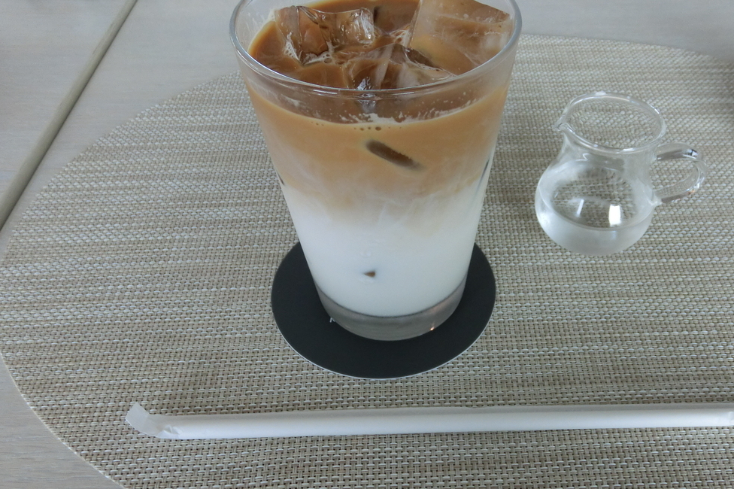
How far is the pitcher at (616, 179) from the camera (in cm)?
28.4
